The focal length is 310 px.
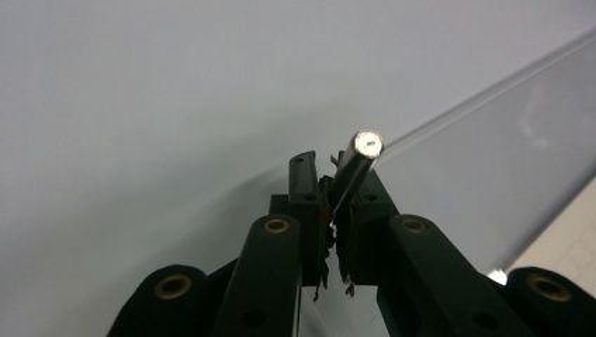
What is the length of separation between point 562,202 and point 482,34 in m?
0.108

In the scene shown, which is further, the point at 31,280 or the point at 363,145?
the point at 31,280

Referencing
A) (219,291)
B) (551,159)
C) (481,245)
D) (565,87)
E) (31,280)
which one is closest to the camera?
(219,291)

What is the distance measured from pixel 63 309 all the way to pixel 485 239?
15.8 centimetres

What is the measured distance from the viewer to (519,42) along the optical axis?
0.185m

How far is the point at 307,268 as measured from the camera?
7.7 centimetres

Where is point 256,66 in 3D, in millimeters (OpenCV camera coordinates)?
(-21, -52, 154)

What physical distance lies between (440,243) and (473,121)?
0.112 meters

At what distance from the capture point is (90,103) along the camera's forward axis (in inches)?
5.28

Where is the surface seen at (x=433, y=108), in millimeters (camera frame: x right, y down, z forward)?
(69, -30, 154)

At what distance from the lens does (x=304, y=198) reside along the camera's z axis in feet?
0.262

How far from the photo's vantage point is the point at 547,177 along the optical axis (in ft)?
0.468

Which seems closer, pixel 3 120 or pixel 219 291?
pixel 219 291

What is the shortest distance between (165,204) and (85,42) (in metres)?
0.098

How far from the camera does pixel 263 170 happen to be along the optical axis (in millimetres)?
129

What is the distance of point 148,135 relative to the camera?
13.0 centimetres

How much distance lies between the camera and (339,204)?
0.082 meters
